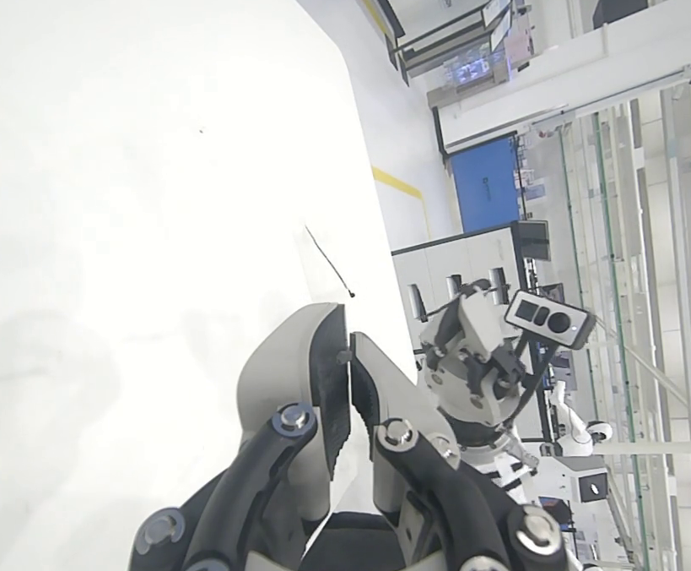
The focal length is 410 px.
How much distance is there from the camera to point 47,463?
6.52 inches

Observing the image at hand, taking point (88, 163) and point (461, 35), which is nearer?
point (88, 163)

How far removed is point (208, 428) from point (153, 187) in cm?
16.6

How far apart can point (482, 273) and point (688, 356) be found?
464.1 centimetres

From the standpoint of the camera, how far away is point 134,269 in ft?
0.77

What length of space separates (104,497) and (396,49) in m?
3.59

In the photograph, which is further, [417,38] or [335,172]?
[417,38]

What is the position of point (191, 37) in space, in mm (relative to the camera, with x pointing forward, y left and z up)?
(331, 123, 195)

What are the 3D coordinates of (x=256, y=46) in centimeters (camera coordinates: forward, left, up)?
(42.2, 9.1, 24.1)

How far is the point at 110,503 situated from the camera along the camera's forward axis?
0.18m

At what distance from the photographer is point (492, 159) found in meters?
4.15

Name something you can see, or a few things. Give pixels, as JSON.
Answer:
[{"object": "thin black zip tie strap", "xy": [326, 258]}]

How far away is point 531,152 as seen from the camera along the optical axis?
15.111 ft

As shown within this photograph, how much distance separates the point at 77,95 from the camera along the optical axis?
0.23m

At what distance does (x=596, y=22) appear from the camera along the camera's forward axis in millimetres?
3446

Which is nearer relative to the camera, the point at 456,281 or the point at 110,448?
the point at 110,448

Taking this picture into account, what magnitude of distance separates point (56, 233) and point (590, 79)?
4.22 m

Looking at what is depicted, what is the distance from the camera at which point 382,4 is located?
300.9 cm
